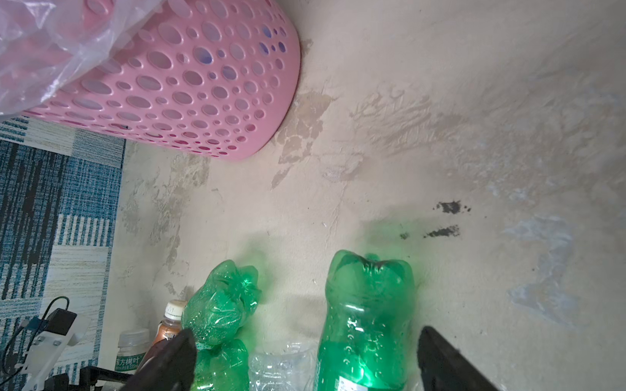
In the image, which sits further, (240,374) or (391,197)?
(240,374)

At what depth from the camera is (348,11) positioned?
0.924 feet

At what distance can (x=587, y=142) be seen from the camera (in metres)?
0.15

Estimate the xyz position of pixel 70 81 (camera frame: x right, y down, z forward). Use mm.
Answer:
(-158, -69, 163)

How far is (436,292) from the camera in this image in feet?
0.61

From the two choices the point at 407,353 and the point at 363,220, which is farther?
the point at 363,220

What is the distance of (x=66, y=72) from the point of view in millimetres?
158

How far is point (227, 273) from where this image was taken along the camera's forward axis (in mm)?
250

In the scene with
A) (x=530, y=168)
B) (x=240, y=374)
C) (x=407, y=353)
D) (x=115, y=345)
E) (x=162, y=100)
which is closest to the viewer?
(x=530, y=168)

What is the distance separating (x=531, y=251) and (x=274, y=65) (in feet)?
0.86

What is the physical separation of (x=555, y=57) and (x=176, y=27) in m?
0.26

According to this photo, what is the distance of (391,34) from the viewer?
245 mm

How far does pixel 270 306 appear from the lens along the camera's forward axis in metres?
0.28

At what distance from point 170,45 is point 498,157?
249 mm

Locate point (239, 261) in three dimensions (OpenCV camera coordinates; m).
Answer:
(-0.094, 0.078, 0.320)

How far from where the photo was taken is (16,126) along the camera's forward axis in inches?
22.34

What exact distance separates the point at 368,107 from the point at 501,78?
0.331ft

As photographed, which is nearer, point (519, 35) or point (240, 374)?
point (519, 35)

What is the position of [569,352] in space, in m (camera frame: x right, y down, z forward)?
(0.141, 0.081, 0.144)

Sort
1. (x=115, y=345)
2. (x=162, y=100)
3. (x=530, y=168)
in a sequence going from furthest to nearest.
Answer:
(x=115, y=345)
(x=162, y=100)
(x=530, y=168)

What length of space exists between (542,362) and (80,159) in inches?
35.86

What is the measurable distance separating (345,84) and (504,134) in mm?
148

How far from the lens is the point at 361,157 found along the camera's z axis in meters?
0.24
